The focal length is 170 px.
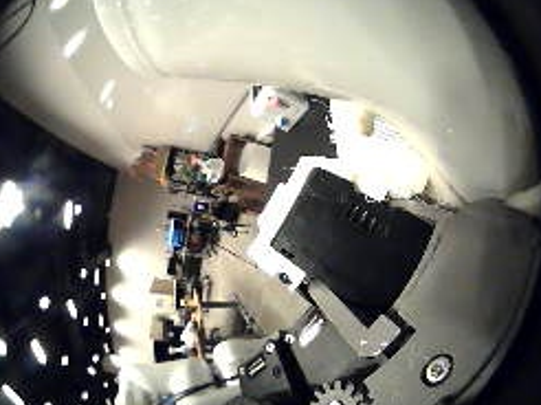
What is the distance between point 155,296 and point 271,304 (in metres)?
5.29

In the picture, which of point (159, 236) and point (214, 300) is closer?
point (214, 300)

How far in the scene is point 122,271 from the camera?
13.518ft

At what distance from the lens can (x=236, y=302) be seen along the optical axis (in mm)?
2407

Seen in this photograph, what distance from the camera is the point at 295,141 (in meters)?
0.66

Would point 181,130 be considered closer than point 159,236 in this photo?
Yes

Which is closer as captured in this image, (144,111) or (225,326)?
(144,111)

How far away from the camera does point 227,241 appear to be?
347.2 centimetres

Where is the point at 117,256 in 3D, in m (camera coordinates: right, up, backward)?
(-5.288, -1.990, -4.152)

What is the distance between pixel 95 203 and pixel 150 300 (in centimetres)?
385.4

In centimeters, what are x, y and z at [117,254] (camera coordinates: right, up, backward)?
(-529.3, -191.1, -416.7)

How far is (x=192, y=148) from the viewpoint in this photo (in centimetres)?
204.7

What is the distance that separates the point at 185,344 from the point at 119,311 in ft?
18.26

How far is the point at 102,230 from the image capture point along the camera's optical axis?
383.2cm

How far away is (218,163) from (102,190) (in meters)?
5.56

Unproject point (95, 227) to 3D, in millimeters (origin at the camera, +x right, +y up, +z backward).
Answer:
(-5505, -872, -3443)

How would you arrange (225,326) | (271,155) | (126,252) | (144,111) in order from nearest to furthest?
(271,155)
(144,111)
(225,326)
(126,252)

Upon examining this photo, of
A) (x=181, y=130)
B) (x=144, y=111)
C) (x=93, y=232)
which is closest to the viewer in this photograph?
(x=144, y=111)

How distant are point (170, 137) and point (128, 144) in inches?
42.35

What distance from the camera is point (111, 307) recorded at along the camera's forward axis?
3.61m

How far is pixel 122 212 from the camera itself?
14.636ft

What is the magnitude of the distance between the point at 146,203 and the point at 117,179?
5.185ft

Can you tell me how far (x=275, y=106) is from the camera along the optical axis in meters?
0.58
